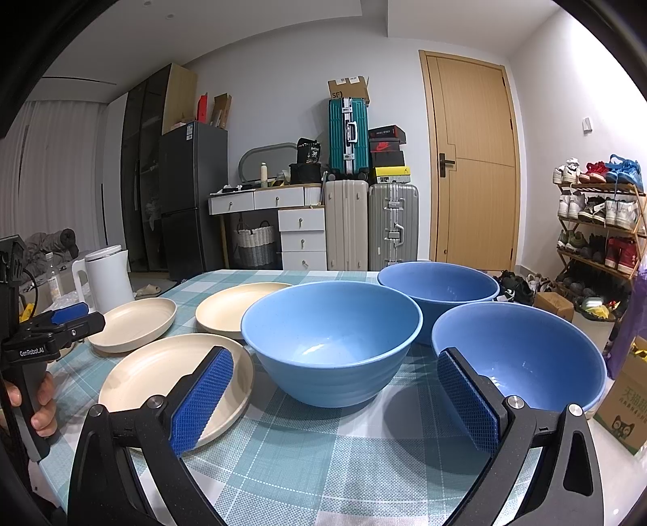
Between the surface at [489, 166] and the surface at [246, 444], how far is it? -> Looks like 305 centimeters.
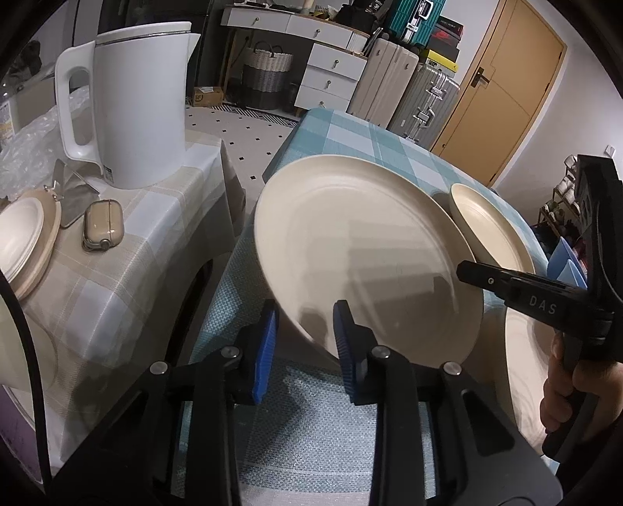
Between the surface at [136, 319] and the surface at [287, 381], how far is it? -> Looks like 26 centimeters.
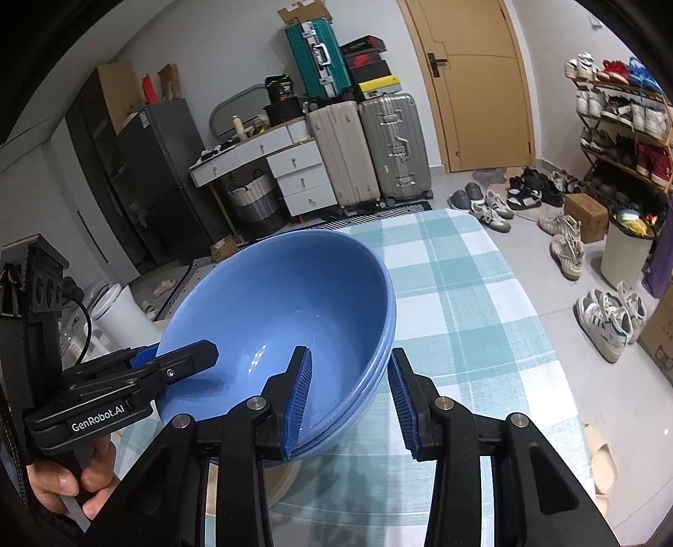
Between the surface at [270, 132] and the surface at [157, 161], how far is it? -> Looks like 113 centimeters.
